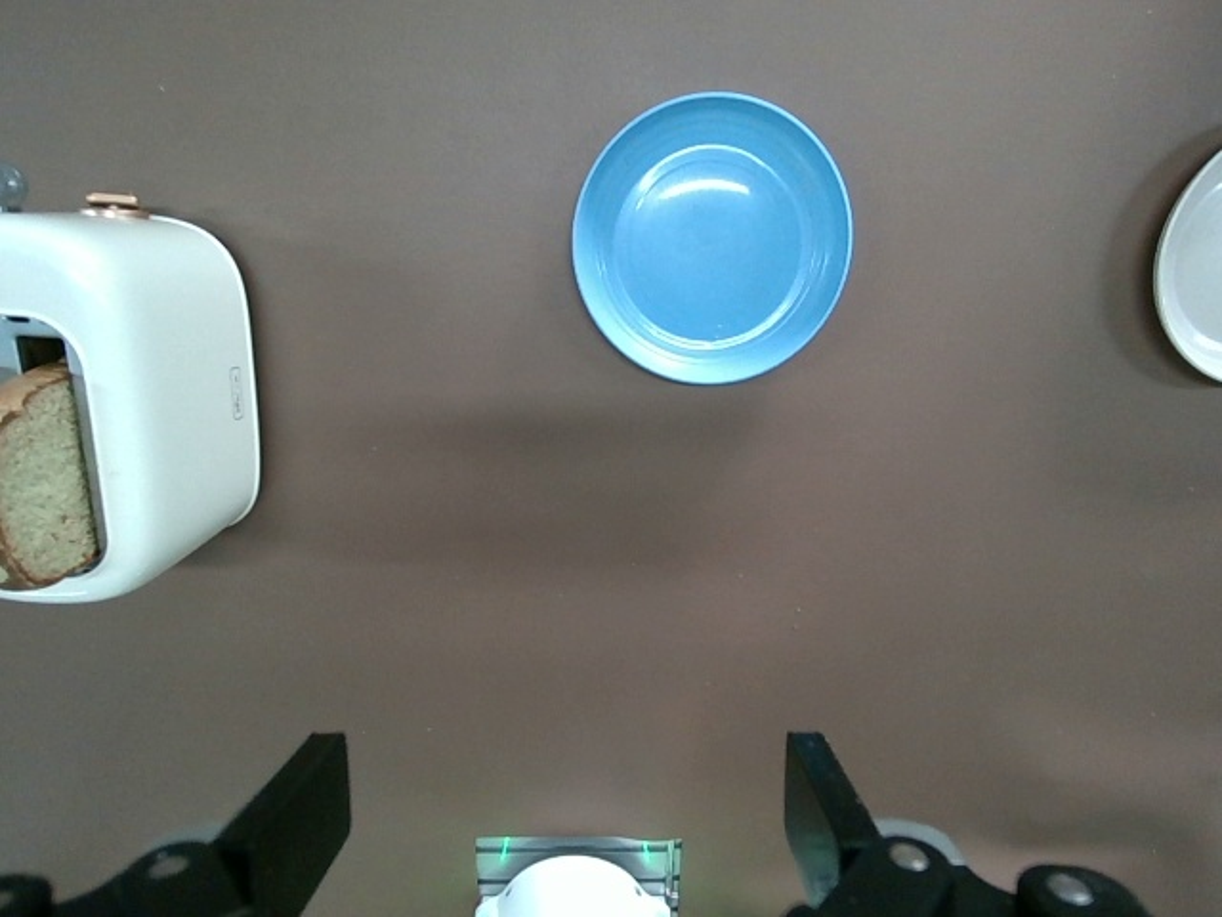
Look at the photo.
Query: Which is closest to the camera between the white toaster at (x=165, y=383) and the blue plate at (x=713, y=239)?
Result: the white toaster
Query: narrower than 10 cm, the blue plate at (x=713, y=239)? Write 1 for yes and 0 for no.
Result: 0
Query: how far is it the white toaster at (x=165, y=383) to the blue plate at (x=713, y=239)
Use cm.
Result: 37.4 cm
